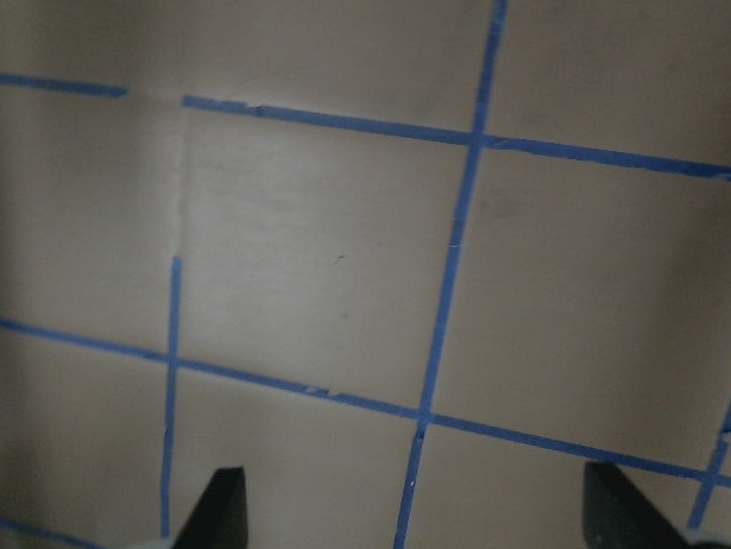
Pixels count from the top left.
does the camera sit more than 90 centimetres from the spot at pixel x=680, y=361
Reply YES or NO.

NO.

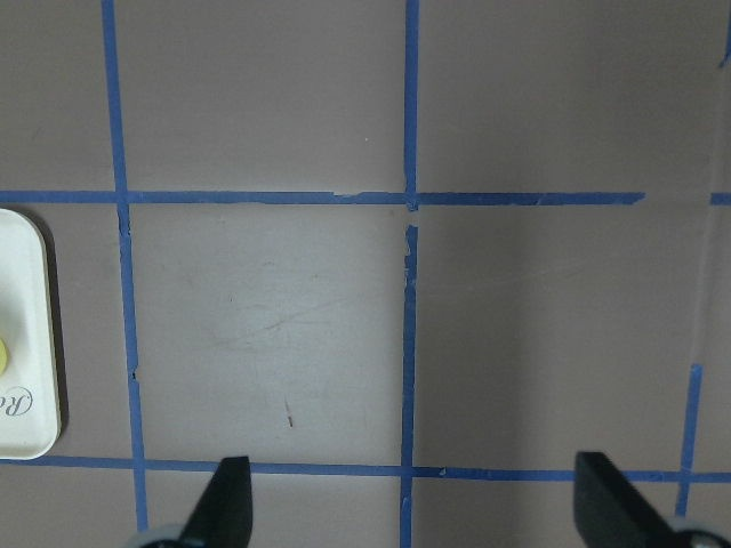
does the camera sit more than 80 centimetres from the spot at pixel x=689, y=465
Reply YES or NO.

NO.

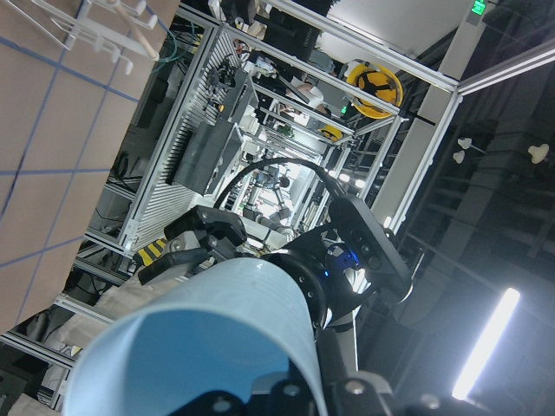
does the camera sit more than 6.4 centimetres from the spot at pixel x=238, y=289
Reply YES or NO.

YES.

